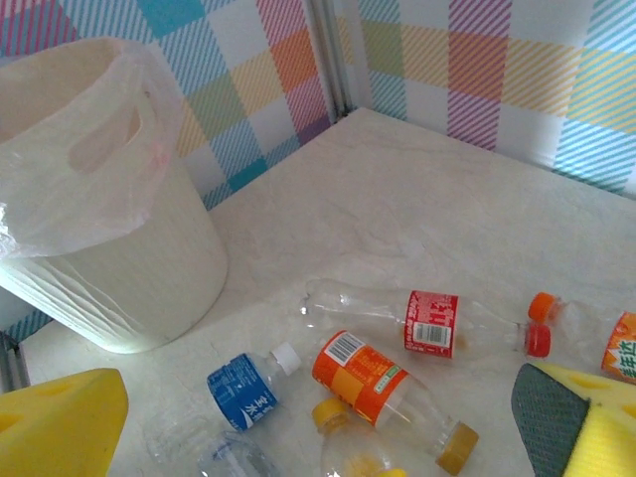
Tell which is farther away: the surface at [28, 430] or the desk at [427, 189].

The more distant is the desk at [427, 189].

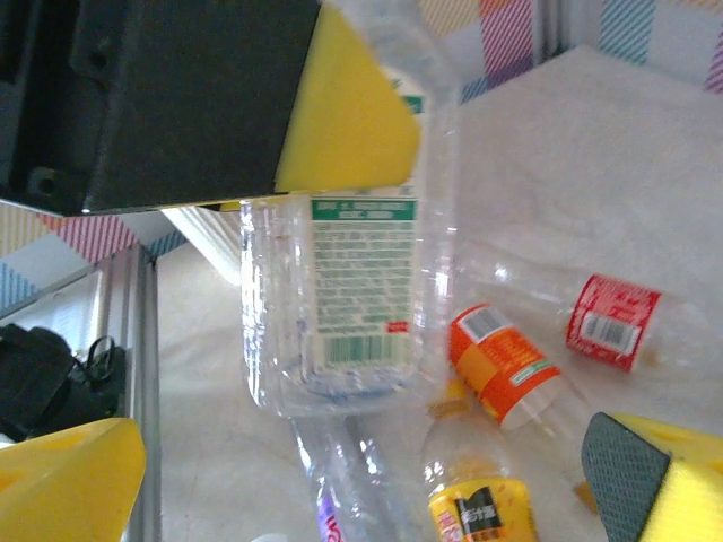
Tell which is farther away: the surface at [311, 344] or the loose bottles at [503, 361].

The more distant is the loose bottles at [503, 361].

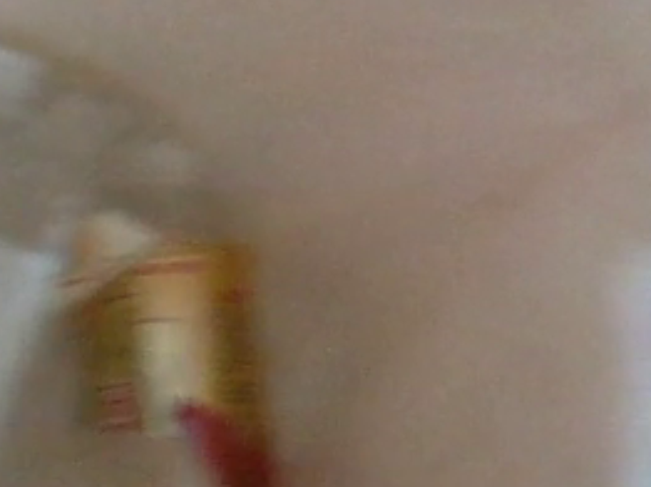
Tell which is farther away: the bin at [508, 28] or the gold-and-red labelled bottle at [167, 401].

The more distant is the gold-and-red labelled bottle.

